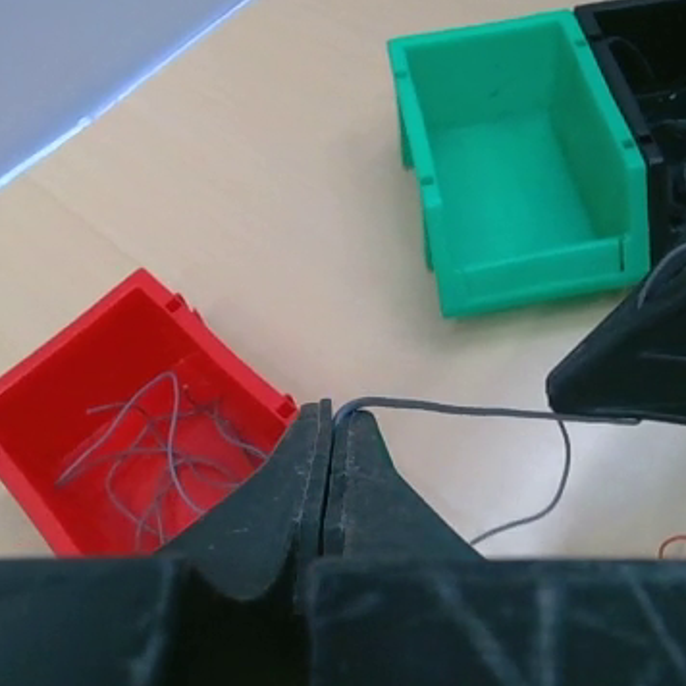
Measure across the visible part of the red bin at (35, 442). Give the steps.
Real size ≈ 11.8 cm
Edges: (21, 507), (229, 347)
Apparent size = √((229 - 21)² + (507 - 347)²) = 262 px
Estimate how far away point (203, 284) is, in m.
0.491
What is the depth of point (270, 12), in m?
0.632
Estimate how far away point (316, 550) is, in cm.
8.1
